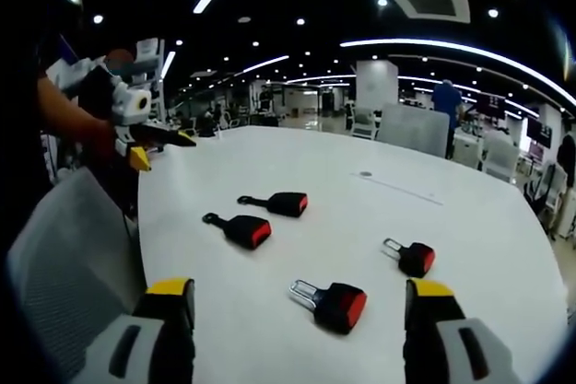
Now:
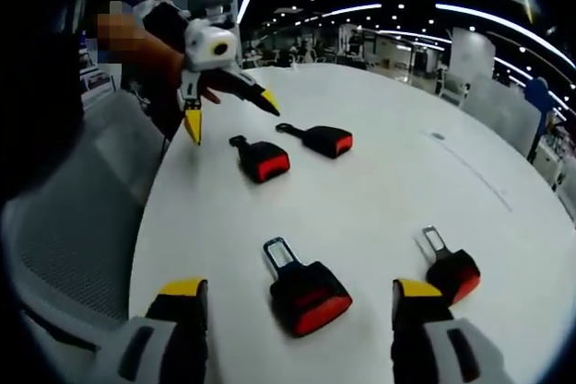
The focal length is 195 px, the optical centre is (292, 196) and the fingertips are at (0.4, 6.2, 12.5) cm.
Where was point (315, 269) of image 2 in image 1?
[336, 286]
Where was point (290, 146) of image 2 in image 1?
[263, 215]
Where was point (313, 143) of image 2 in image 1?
[277, 208]
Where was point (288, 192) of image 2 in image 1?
[279, 250]
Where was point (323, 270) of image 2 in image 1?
[341, 285]
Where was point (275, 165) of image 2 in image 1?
[262, 232]
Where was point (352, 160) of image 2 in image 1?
[312, 214]
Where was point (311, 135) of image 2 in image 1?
[274, 202]
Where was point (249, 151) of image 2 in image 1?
[231, 225]
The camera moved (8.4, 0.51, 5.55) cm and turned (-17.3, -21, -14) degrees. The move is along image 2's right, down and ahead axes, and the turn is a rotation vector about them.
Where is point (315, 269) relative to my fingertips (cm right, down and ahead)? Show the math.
Match in image 1: (336, 286)
Lens distortion: small
Corrected for the turn = (336, 286) rotated by (17.3, 21, 14) degrees = (394, 246)
Parallax in x = 394 - 315 = 79 px
Pixels from centre = 394 - 292 = 102 px
Depth = (focal length × move right - pixels from centre × move ahead) / parallax = (195 × 8.4 - 102 × 5.55) / 79 = (1638 - 566.1) / 79 = 1071.9 / 79 = 13.6 cm
Right of the camera ≈ 1.7 cm
Down from the camera ≈ 5.4 cm
Offset = (right, down, depth) - fingertips = (1.7, 5.4, 13.6) - (0.4, 6.2, 12.5) = (1.3, -0.8, 1.1) cm
Between the fingers? maybe
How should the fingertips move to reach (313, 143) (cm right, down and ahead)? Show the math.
Match in image 1: (277, 208)
Lens distortion: small
Corrected for the turn = (277, 208) rotated by (17.3, 21, 14) degrees = (356, 152)
Parallax in x = 356 - 313 = 43 px
Pixels from centre = 356 - 292 = 64 px
Depth = (focal length × move right - pixels from centre × move ahead) / parallax = (195 × 8.4 - 64 × 5.55) / 43 = (1638 - 355.2) / 43 = 1282.8 / 43 = 29.8 cm
Right of the camera ≈ 3.4 cm
Down from the camera ≈ -8.4 cm
Offset = (right, down, depth) - fingertips = (3.4, -8.4, 29.8) - (0.4, 6.2, 12.5) = (3.0, -14.6, 17.3) cm
Between the fingers? no
